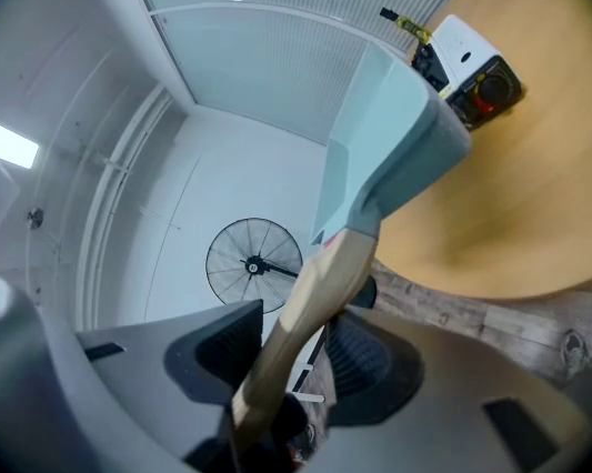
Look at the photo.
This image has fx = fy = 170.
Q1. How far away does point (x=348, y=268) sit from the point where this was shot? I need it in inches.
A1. 3.3 in

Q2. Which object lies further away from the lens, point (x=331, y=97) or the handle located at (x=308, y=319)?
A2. point (x=331, y=97)

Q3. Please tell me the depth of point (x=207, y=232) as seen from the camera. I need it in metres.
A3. 1.671 m

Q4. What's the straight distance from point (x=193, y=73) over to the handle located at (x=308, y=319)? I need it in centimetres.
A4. 191.5 cm

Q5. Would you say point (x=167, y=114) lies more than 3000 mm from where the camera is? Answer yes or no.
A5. no

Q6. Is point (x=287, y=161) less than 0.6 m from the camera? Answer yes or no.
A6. no

